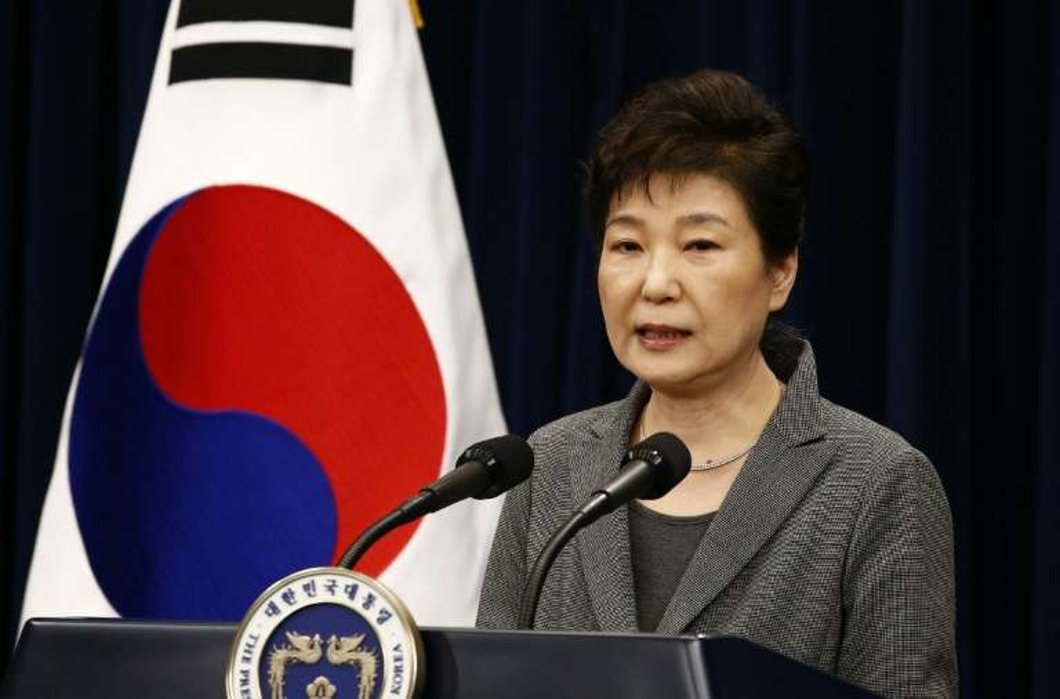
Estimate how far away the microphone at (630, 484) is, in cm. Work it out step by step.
Opposite edges: (518, 620), (689, 452)
Real size parallel to the image plane: about 17.5 cm
Size in the image = sqrt((689 - 518)^2 + (620 - 452)^2) = 240 px
Focal length: about 8950 px
Depth = focal length * real size / size in the image = 8950 * 17.5 / 240 = 652.6 cm
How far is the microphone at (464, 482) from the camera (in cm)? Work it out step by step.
Opposite edges: (339, 559), (533, 460)
Real size parallel to the image plane: about 15.9 cm
Size in the image = sqrt((533 - 339)^2 + (559 - 460)^2) = 218 px
Depth = focal length * real size / size in the image = 8950 * 15.9 / 218 = 652.8 cm
